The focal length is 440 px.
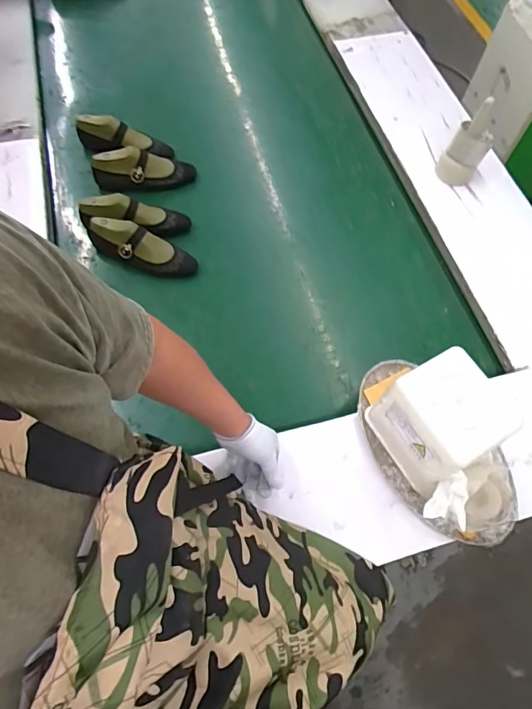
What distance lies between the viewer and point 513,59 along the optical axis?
1.286 meters

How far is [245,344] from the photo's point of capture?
0.931m

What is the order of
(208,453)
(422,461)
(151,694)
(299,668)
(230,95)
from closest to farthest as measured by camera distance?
(151,694)
(299,668)
(422,461)
(208,453)
(230,95)

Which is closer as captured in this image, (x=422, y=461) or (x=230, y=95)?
(x=422, y=461)

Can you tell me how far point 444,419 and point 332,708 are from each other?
110.0cm

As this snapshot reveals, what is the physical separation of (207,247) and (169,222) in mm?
103

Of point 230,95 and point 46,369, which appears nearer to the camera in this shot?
point 46,369

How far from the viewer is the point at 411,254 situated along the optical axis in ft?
3.425

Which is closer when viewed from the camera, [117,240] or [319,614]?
[319,614]

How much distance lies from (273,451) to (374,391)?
22.2 centimetres

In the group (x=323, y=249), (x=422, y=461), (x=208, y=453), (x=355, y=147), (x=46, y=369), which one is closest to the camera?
(x=46, y=369)

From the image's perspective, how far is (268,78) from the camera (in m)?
1.334

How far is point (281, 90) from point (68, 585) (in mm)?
1378

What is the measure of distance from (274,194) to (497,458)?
77.0cm

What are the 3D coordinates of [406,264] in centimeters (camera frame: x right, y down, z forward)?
(32.8, -21.0, 103.5)

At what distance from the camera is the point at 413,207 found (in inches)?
43.37

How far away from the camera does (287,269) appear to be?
0.999m

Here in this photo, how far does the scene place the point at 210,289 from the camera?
98.1 centimetres

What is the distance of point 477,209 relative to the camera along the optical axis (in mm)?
1049

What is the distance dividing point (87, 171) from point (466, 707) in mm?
1741

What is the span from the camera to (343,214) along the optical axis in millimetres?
1118

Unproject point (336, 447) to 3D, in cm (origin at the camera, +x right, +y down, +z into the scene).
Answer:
(12.3, 16.2, 77.5)

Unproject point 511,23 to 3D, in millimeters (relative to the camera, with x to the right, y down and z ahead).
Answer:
(695, -938, 1257)
